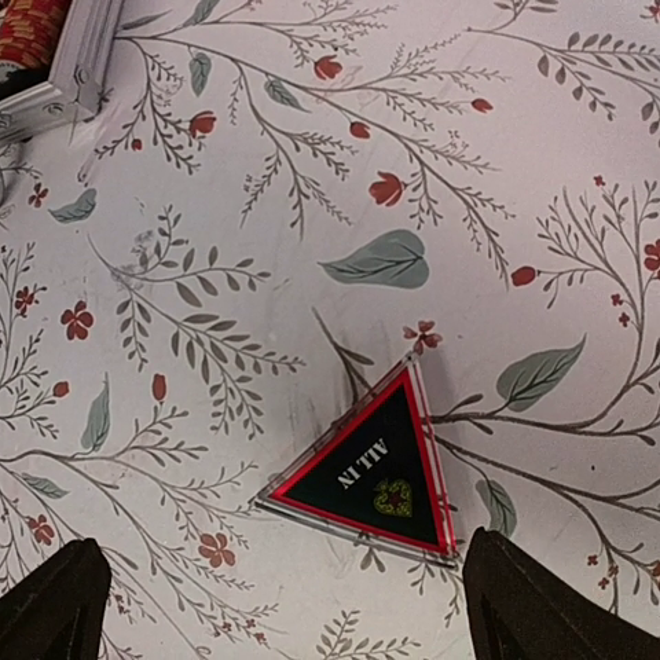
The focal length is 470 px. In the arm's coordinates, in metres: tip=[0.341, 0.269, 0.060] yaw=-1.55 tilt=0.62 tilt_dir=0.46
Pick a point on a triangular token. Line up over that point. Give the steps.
Triangular token: pixel (371, 480)
Going straight down, the gripper lands at: (328, 509)
Error right in the image ~ 0.013 m
Error up in the image ~ 0.010 m
Image right, in the arm's axes = (cos(yaw), sin(yaw)) = (cos(-1.55), sin(-1.55)) = (0.021, -1.000)
Image up, in the arm's axes = (-sin(yaw), cos(yaw)) = (1.000, 0.021)
Move = error right * image right + error up * image up = 0.013 * (0.021, -1.000) + 0.010 * (1.000, 0.021) = (0.010, -0.013) m
New position = tip + move = (0.341, 0.269) + (0.010, -0.013) = (0.351, 0.256) m
Distance to move = sqrt(0.010**2 + (-0.013)**2) = 0.016 m
Lined up before moving (within 0.02 m)? 0.016 < 0.02, so yes
